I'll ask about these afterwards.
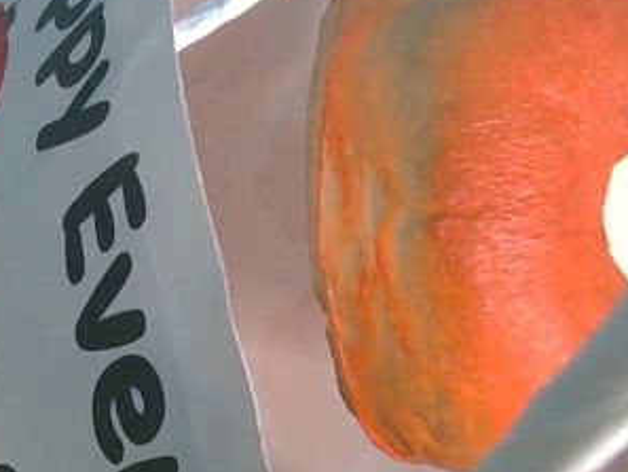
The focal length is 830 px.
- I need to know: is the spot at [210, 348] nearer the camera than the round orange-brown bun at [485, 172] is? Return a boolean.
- True
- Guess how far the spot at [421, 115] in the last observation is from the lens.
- Maybe 126 mm.
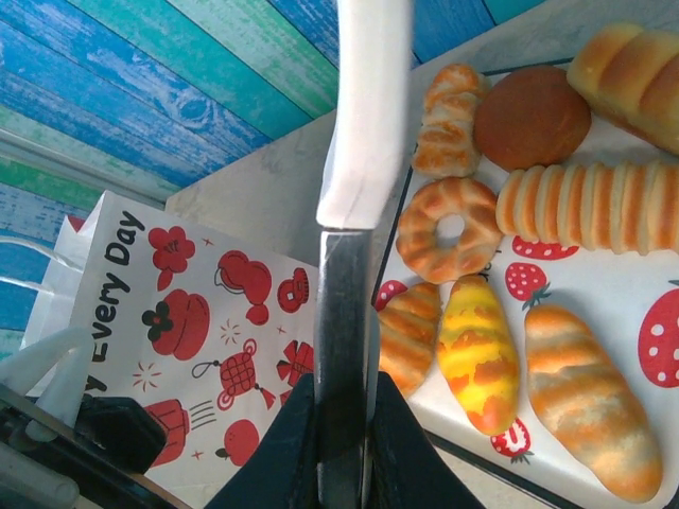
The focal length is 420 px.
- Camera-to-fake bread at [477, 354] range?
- 321 mm, roughly.
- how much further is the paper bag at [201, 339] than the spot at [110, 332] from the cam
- Close to 51 mm.
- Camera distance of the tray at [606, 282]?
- I'd estimate 310 mm.
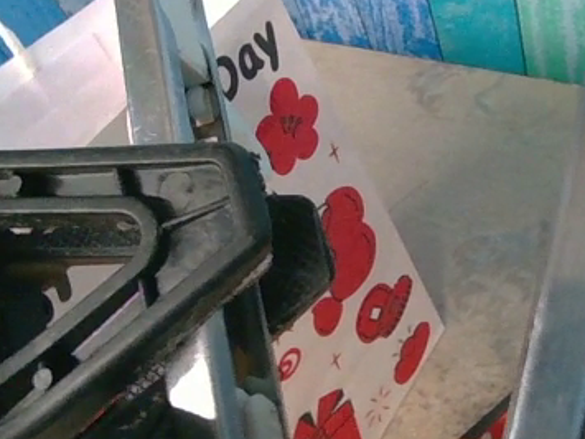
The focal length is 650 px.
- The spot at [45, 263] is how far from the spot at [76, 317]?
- They're about 51 mm apart.
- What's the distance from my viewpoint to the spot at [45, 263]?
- Close to 125 mm.
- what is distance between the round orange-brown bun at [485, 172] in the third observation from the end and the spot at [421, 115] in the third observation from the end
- Roughly 12 mm in a straight line.
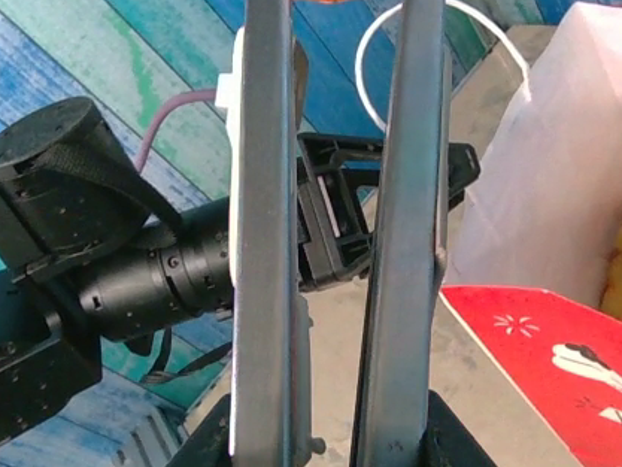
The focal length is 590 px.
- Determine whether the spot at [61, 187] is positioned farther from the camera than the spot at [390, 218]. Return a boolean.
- True
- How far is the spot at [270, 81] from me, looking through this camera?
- Looks like 95 mm.
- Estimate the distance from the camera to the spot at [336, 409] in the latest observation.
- Looks like 611 mm.
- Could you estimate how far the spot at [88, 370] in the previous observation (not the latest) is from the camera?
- Approximately 76 mm.
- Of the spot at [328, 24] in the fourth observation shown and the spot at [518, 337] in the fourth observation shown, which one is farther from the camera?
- Farther: the spot at [328, 24] in the fourth observation shown
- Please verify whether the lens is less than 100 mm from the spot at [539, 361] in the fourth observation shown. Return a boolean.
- False
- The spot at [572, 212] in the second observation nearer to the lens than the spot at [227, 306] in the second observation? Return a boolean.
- True
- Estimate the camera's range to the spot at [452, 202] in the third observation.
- 493 mm or so.
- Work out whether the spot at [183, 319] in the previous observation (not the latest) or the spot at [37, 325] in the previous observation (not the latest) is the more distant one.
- I'd go with the spot at [37, 325] in the previous observation (not the latest).
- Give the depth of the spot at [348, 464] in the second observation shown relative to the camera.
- 67 mm.
